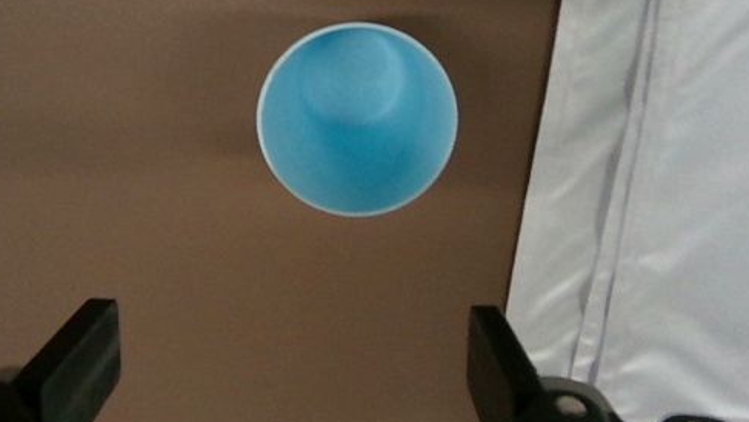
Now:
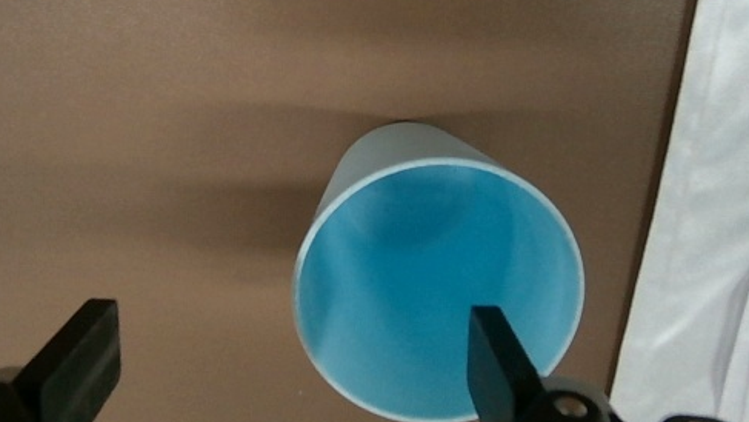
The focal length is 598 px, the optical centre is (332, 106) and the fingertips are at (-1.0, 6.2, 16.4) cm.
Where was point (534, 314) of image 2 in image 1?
[432, 142]
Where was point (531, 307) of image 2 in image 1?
[432, 139]
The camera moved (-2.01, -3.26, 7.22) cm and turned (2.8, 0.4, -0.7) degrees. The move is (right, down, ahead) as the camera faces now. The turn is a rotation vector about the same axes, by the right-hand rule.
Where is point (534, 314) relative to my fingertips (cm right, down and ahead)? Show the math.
Same point in image 1: (432, 142)
Lens distortion: small
Corrected for the turn = (432, 142) rotated by (-2.8, -0.4, 0.7) degrees = (427, 173)
Shift in y = 173 − 314 = -141 px
Pixels from centre = 173 − 106 = 67 px
Depth = (focal length × move down − pixels from centre × move ahead) ÷ shift = (598 × (-3.26) − 67 × 7.22) ÷ (-141) = (-1949.48 − 483.74) ÷ (-141) = -2433.22 ÷ (-141) = 17.3 cm
Right of the camera = (x − centre x) × depth ÷ focal length = (534 − 332) × 17.3 ÷ 598 = 5.8 cm
Down from the camera = (y − centre y) × depth ÷ focal length = (314 − 106) × 17.3 ÷ 598 = 6.0 cm
From the fingertips = (right, down, depth) − fingertips = (5.8, 6.0, 17.3) − (-1.0, 6.2, 16.4) = (6.8, -0.2, 0.9) cm
Between the fingers? no
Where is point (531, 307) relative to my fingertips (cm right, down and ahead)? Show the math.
Same point in image 1: (432, 139)
Lens distortion: small
Corrected for the turn = (432, 139) rotated by (-2.8, -0.4, 0.7) degrees = (428, 170)
Shift in y = 170 − 307 = -137 px
Pixels from centre = 170 − 106 = 64 px
Depth = (focal length × move down − pixels from centre × move ahead) ÷ shift = (598 × (-3.26) − 64 × 7.22) ÷ (-137) = (-1949.48 − 462.08) ÷ (-137) = -2411.56 ÷ (-137) = 17.6 cm
Right of the camera = (x − centre x) × depth ÷ focal length = (531 − 332) × 17.6 ÷ 598 = 5.9 cm
Down from the camera = (y − centre y) × depth ÷ focal length = (307 − 106) × 17.6 ÷ 598 = 5.9 cm
From the fingertips = (right, down, depth) − fingertips = (5.9, 5.9, 17.6) − (-1.0, 6.2, 16.4) = (6.9, -0.3, 1.2) cm
Between the fingers? no
